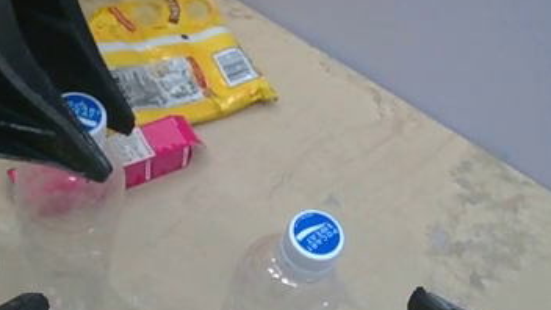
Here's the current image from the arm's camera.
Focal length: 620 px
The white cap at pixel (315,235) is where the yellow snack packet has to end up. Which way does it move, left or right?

right

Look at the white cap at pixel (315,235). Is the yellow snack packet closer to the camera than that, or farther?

farther

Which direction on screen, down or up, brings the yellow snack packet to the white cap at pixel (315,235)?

down

